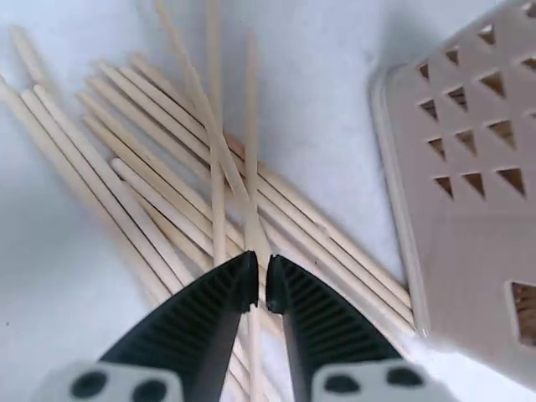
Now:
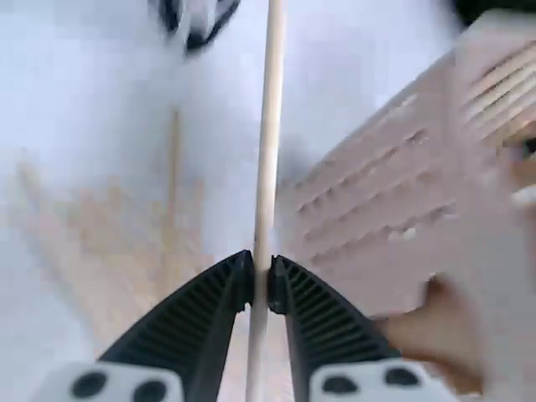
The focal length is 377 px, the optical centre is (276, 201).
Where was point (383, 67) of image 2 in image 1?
out of view
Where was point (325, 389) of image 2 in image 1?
on the gripper
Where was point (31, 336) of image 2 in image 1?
[53, 255]
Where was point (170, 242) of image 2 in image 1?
[229, 142]
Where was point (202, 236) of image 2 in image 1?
[273, 136]
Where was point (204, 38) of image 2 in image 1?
out of view
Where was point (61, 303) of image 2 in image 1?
[88, 216]
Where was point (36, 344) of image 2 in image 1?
[60, 266]
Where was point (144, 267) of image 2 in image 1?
[194, 175]
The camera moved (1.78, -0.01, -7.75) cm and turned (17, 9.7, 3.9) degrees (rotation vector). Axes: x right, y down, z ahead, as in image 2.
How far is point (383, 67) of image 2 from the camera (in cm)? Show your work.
Same point in image 1: out of view, so can't triangulate
Estimated depth ≈ 35.9 cm
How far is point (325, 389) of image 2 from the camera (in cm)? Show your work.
Same point in image 1: it moves with the camera, so can't triangulate
Estimated depth ≈ 7.2 cm
